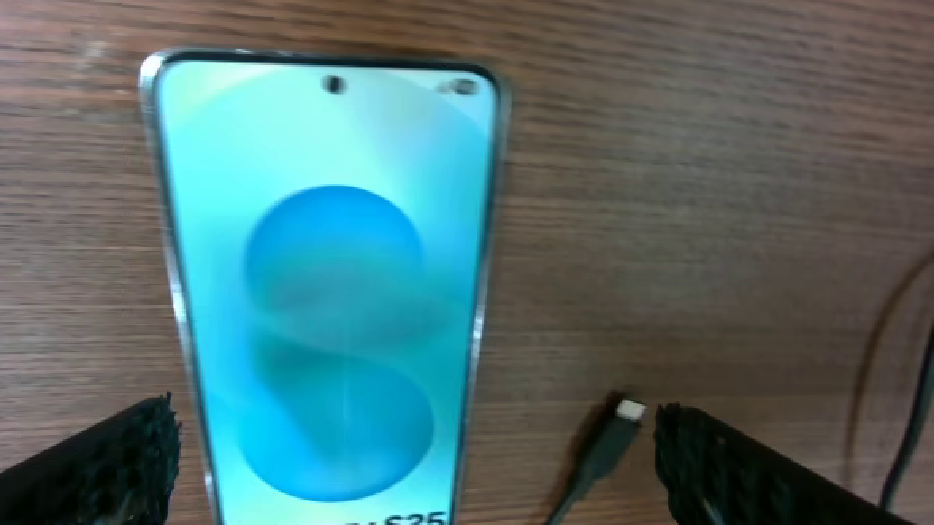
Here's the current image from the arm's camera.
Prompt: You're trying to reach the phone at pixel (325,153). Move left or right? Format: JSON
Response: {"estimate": "left"}

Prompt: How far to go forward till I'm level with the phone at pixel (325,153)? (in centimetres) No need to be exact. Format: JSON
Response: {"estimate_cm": 3}

